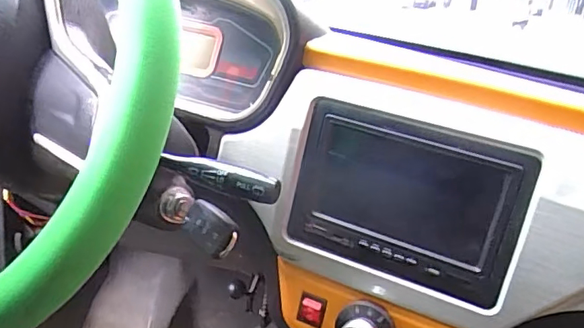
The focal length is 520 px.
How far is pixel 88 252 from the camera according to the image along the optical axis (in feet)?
0.912

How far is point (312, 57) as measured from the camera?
494 mm

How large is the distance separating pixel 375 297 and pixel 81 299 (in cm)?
75.9

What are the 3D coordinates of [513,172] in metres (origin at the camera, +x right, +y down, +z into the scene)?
(0.178, 0.007, 0.421)

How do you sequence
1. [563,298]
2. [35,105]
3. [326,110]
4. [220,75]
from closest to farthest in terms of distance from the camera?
[35,105], [563,298], [326,110], [220,75]

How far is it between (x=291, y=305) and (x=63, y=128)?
30.1 centimetres

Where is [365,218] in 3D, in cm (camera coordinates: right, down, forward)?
(6.6, 5.0, 47.3)

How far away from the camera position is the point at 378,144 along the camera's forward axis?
1.504ft

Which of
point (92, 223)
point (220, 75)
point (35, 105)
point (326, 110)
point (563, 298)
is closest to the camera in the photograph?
point (92, 223)

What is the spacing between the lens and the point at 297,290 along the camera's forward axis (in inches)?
20.28

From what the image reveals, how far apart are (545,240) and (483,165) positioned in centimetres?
7.5

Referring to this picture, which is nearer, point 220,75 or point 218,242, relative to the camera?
point 218,242

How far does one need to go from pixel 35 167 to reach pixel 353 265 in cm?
28.2

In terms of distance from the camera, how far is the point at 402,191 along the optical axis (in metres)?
0.458

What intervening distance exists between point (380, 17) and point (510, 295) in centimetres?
40.5

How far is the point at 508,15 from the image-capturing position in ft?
2.021

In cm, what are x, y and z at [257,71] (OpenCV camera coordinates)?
(-3.6, -9.7, 54.8)

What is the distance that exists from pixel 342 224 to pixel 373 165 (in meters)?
0.063

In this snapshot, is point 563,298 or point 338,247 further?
point 338,247

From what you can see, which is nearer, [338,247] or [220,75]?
[338,247]

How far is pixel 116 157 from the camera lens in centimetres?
28.1

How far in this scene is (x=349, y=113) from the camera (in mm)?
470

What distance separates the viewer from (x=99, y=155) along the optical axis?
11.26 inches
